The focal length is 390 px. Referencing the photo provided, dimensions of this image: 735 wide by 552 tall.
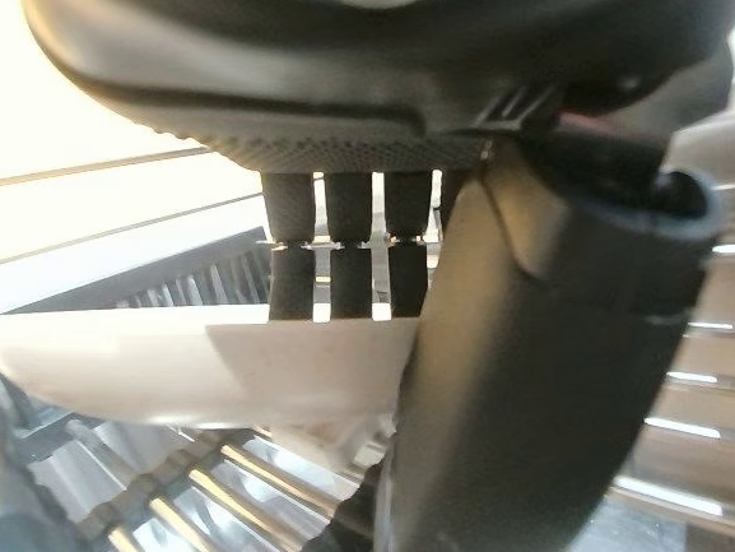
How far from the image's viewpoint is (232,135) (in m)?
0.067

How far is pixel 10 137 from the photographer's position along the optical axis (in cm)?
37.1

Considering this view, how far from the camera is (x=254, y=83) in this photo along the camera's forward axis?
0.170 feet

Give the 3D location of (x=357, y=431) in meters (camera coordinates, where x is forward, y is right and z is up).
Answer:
(0.090, -0.002, -0.036)

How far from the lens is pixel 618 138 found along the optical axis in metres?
0.052

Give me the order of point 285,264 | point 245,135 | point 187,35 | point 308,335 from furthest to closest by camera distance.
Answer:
point 285,264 > point 308,335 > point 245,135 > point 187,35

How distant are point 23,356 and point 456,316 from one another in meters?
0.118

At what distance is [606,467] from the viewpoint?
0.060m

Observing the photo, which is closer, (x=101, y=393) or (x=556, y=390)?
(x=556, y=390)

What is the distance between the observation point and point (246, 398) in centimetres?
10.2

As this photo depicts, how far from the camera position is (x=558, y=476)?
0.061m

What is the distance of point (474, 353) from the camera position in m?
0.059

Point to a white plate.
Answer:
(186, 366)

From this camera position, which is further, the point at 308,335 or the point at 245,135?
the point at 308,335

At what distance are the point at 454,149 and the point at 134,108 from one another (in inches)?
1.96

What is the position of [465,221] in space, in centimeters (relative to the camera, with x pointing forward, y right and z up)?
(6.2, 1.6, 0.9)

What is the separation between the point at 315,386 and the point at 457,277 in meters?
0.048

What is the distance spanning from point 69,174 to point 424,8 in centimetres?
48.0
